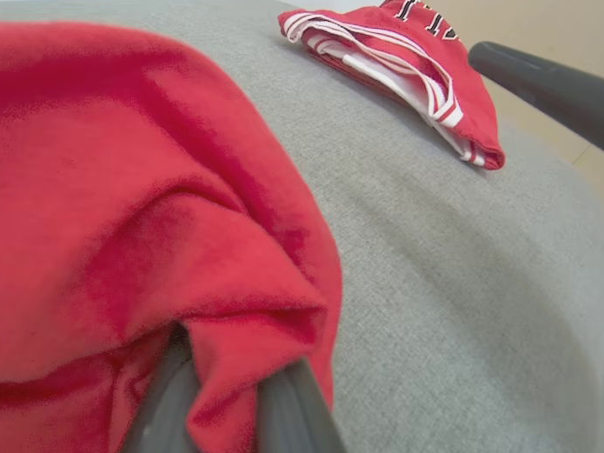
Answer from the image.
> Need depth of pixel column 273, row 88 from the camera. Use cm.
27.5
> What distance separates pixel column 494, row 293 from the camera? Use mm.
215
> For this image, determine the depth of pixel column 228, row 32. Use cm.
33.4
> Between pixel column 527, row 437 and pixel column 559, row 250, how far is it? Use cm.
15.4
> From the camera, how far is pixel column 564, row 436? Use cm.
16.8
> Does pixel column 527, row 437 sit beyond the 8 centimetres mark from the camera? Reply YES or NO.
YES
